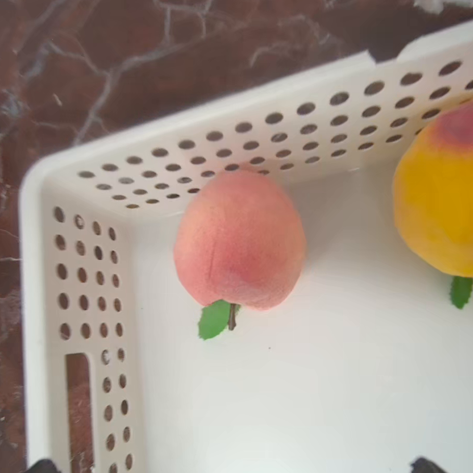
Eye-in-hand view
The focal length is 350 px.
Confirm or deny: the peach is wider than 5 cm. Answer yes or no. yes
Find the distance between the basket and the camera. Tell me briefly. The basket is at a depth of 17.4 cm.
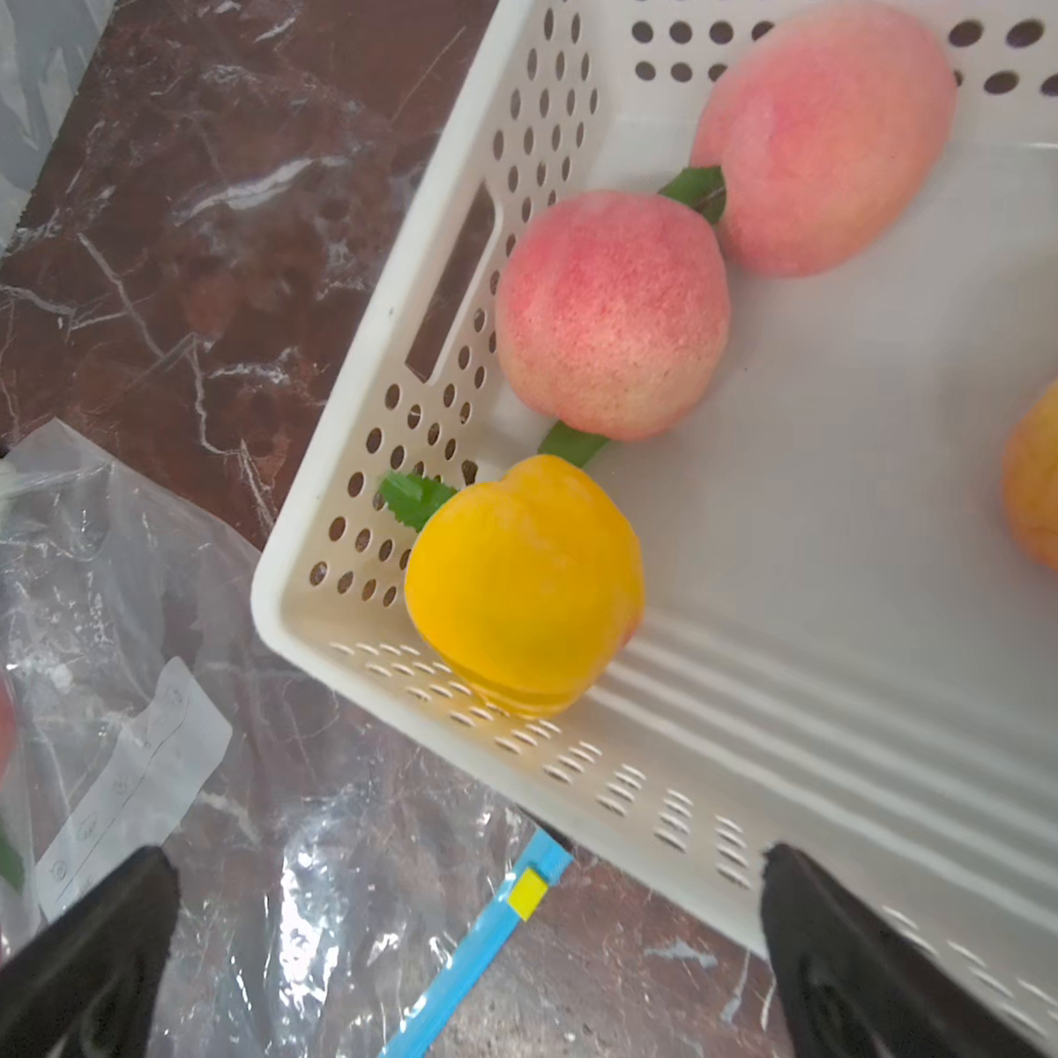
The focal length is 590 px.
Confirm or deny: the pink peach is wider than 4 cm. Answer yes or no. yes
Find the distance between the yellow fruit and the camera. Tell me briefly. The yellow fruit is at a depth of 16.5 cm.
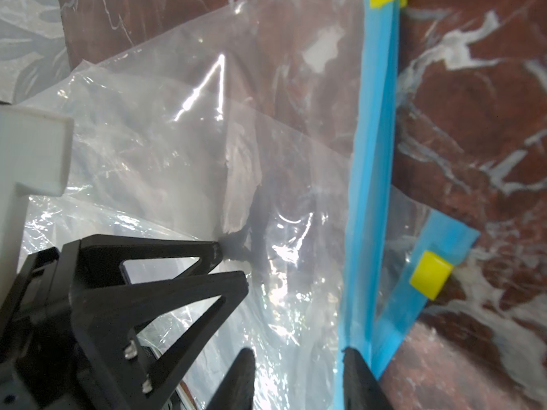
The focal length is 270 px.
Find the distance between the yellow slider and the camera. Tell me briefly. The yellow slider is at a depth of 9.2 cm.
